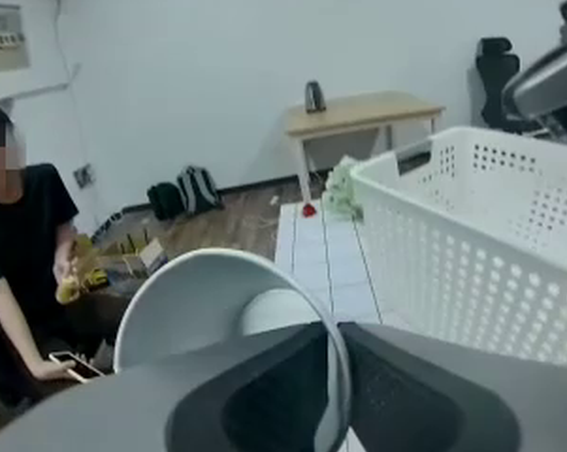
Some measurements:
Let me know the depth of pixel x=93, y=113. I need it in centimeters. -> 244cm
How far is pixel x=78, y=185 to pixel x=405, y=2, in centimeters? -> 340cm
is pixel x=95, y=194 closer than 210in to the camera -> yes
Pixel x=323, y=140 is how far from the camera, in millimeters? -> 2579mm
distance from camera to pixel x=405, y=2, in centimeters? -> 186cm
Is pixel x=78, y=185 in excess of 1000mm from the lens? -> yes
